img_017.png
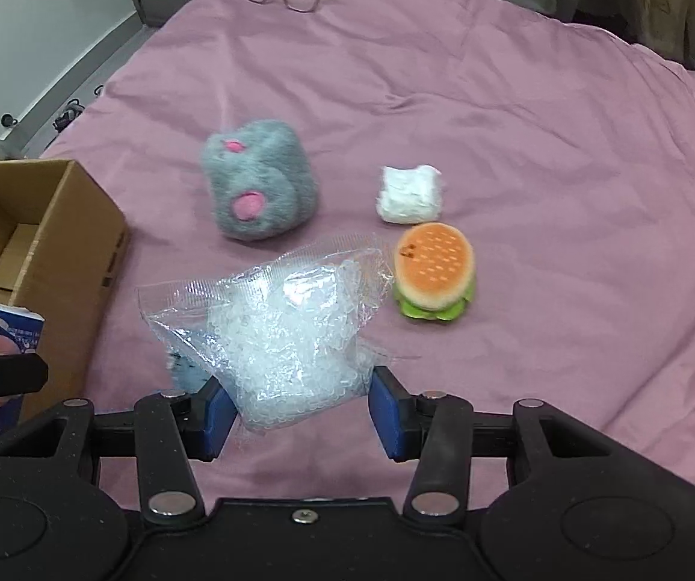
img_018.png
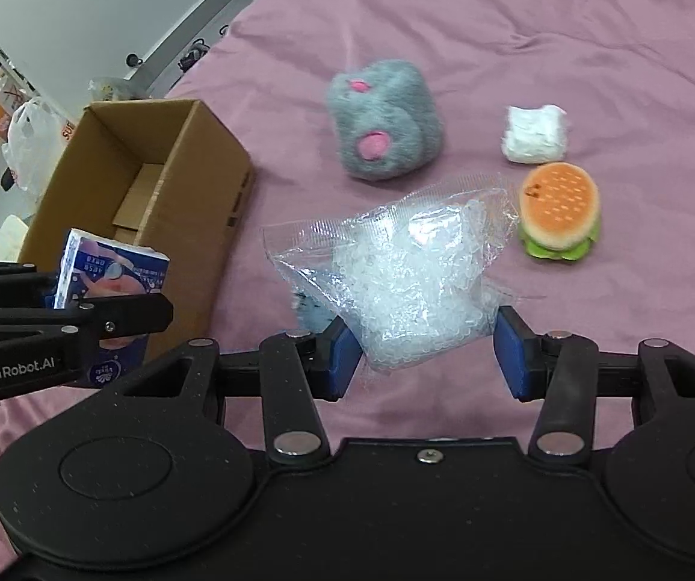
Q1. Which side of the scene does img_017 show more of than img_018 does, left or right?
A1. Right

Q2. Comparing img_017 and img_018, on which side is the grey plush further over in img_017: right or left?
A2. Left

